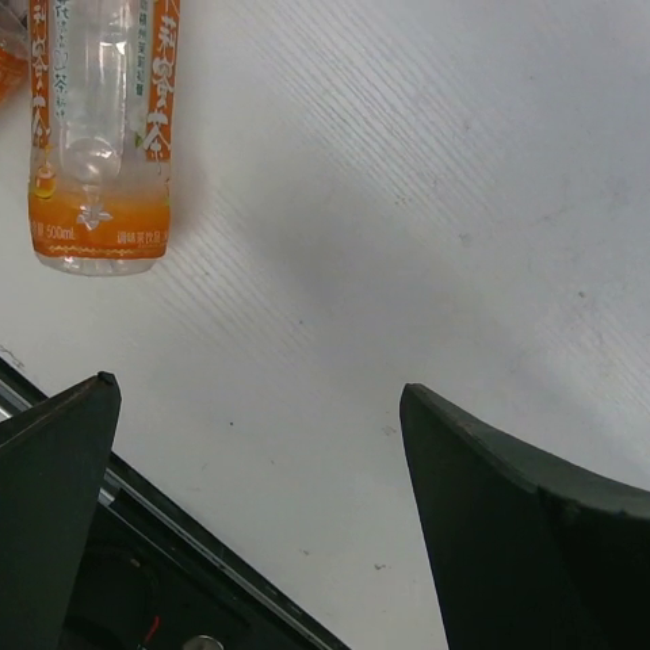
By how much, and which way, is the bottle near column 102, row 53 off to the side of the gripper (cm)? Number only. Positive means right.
-6.5

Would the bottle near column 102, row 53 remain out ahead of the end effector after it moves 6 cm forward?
Yes.

